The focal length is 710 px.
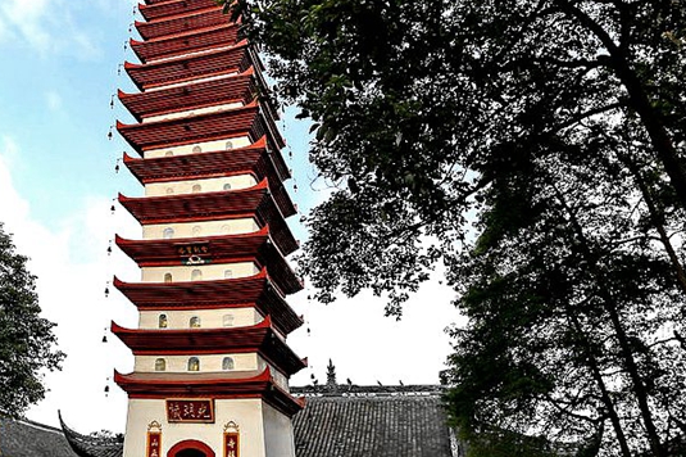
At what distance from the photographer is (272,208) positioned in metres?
23.1

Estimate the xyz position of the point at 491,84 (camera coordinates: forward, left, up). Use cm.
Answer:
(944, -183, 184)

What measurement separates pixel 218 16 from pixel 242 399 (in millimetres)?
13524

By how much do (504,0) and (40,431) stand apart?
31.9m

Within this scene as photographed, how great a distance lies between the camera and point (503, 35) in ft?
29.5

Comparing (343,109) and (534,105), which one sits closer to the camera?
(343,109)

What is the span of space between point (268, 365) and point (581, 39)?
14.4 metres

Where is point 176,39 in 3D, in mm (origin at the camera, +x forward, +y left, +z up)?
(25029, 6078, 6867)

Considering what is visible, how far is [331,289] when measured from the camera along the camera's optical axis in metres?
11.4

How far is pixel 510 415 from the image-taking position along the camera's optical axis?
16.8 meters

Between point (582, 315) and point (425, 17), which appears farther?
point (582, 315)

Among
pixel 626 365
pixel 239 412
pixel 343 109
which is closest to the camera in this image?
pixel 343 109

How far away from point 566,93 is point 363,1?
3.84 m

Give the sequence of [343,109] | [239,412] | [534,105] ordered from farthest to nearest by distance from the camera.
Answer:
[239,412] > [534,105] > [343,109]

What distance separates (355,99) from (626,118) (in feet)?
16.1

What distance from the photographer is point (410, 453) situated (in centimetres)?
2937

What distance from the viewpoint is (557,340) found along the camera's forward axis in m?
15.1

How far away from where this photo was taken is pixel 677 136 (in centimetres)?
1081

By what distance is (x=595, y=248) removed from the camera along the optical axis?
44.5 ft

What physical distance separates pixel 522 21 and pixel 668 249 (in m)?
4.22

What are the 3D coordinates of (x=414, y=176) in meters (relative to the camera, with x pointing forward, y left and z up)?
(8.27, -0.77, 0.59)

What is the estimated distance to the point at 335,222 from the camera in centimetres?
1088
